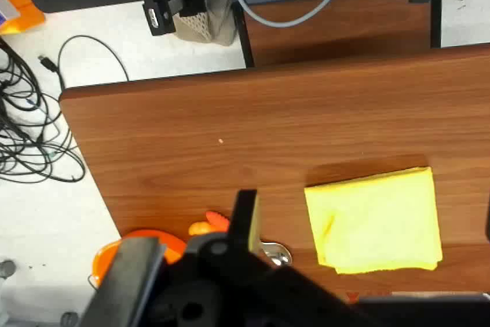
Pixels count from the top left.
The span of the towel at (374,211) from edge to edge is 15.8 cm.
